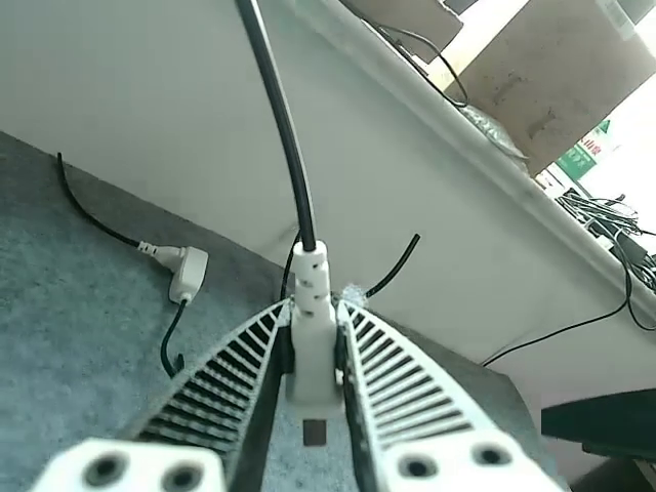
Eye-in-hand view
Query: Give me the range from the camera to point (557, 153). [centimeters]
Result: 53.4 centimeters
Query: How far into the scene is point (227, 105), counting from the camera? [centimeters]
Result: 43.2 centimeters
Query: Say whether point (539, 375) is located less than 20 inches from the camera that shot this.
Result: No
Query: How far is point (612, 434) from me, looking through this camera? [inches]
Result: 6.4 inches
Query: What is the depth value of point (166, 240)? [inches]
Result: 17.7 inches
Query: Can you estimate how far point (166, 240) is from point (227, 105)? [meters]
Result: 0.141 meters
